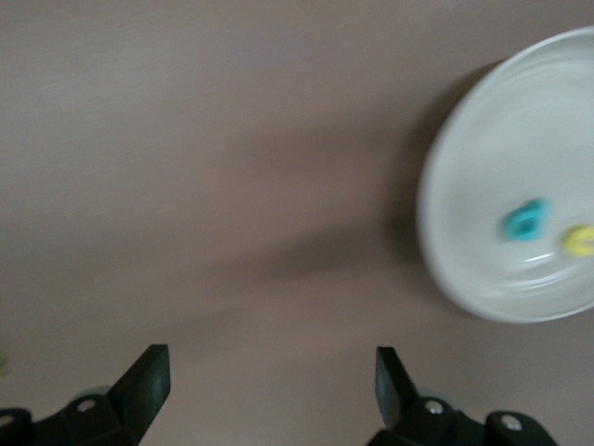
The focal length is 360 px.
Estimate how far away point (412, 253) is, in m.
0.269
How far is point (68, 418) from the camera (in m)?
0.101
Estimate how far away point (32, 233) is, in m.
0.243
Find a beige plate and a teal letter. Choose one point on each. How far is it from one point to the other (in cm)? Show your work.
Beige plate: at (492, 158), depth ≈ 24.5 cm
Teal letter: at (526, 222), depth ≈ 26.2 cm
Offset in the image plane ≈ 5.6 cm
Depth offset = 26.2 − 24.5 = 1.7 cm
Straight-line distance = √(offset in the image plane² + depth offset²) = √(5.6² + 1.7²) = 5.9 cm
